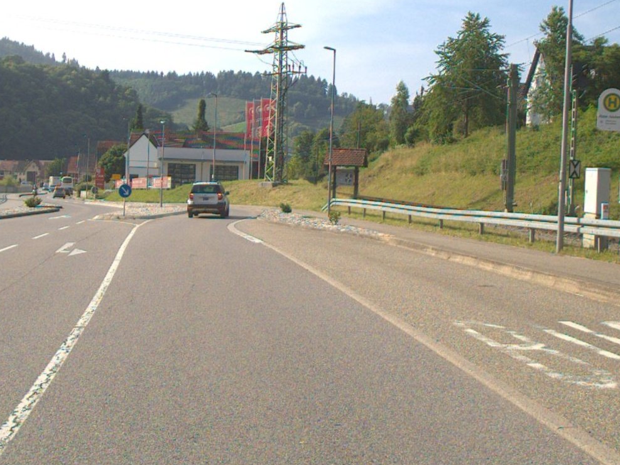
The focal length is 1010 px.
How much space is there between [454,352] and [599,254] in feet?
38.8

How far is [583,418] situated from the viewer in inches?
272

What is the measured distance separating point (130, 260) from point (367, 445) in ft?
45.3

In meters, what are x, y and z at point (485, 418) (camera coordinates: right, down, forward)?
(1.17, 1.19, 6.95)

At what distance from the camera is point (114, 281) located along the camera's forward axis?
15.4 meters

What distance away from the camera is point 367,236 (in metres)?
28.1

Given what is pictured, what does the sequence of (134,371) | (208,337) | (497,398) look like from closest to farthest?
(497,398), (134,371), (208,337)

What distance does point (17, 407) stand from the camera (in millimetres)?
6809

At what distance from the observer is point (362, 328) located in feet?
35.8

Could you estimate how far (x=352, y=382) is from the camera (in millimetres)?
8096

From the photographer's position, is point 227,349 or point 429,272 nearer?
point 227,349

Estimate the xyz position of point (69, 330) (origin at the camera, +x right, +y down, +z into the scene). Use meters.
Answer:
(-2.48, 0.96, 10.35)

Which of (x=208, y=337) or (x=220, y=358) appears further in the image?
(x=208, y=337)

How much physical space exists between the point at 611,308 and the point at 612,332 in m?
2.08

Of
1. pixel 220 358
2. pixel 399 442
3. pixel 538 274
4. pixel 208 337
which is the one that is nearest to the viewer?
pixel 399 442

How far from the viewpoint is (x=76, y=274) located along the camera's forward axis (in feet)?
53.9

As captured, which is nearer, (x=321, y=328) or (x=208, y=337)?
(x=208, y=337)

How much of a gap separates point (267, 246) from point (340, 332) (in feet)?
44.0

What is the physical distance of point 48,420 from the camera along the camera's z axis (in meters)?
6.58

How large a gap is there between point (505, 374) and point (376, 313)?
3.95m

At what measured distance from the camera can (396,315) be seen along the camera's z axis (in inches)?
468

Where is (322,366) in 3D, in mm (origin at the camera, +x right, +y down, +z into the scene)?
(102, 1084, 8762)

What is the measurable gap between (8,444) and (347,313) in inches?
258
